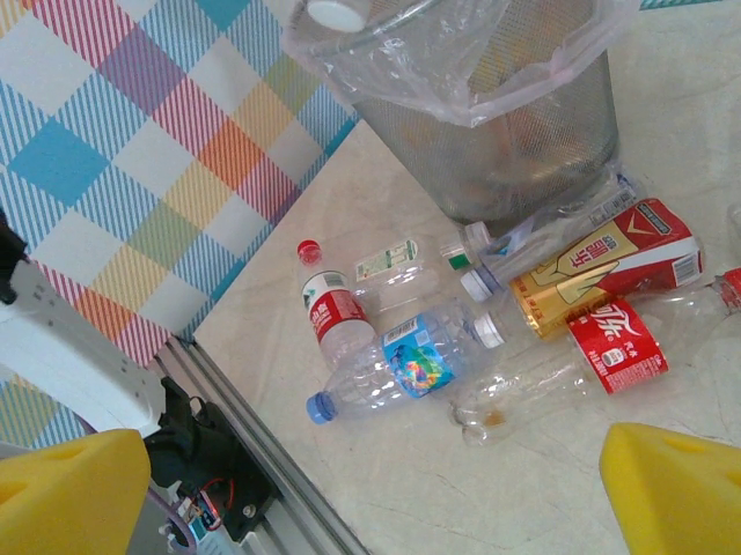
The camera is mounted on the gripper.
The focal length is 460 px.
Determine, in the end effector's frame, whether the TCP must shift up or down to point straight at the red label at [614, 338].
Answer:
down
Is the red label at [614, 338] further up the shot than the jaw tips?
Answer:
yes
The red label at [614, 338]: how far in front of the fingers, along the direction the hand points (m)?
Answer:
0.207
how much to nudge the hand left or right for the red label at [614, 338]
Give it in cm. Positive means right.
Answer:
+17.7
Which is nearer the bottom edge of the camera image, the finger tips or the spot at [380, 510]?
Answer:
the spot at [380, 510]
